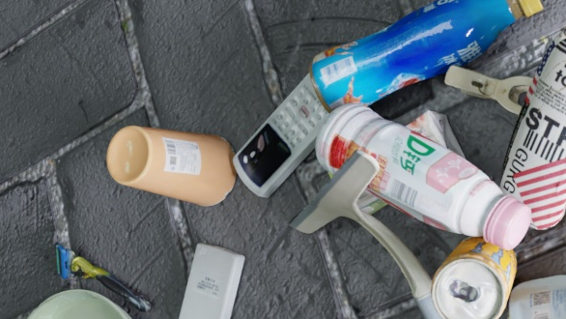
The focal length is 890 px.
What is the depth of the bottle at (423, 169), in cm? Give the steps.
Edge pixels: (322, 124), (525, 234)
Actual size ≈ 19.4 cm
Size in pixels = √((525 - 322)² + (234 - 124)²) = 231 px
Distance from the camera = focal length × actual size / size in pixels = 890 × 19.4 / 231 = 74.7 cm
